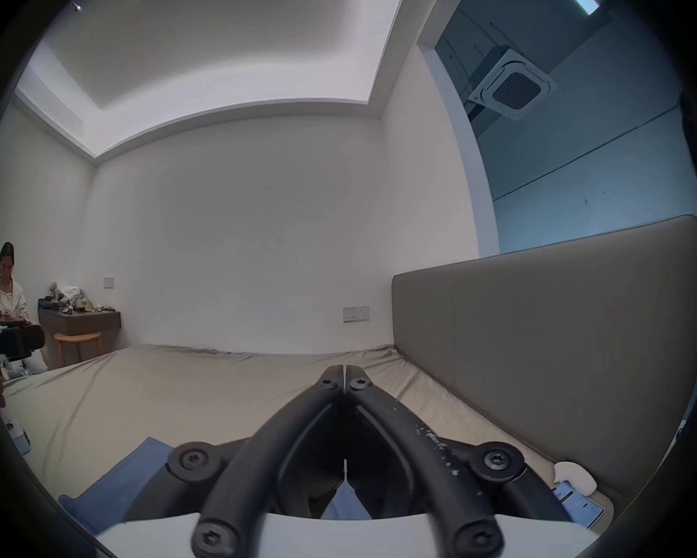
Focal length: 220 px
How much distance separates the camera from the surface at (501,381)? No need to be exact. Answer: 47 centimeters
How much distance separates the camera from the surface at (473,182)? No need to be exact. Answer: 69 centimeters
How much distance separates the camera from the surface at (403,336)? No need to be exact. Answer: 124 centimeters
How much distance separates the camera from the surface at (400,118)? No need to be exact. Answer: 119 centimeters
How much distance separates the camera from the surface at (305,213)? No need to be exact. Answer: 144 centimeters
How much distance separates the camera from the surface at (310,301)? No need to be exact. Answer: 142 centimeters
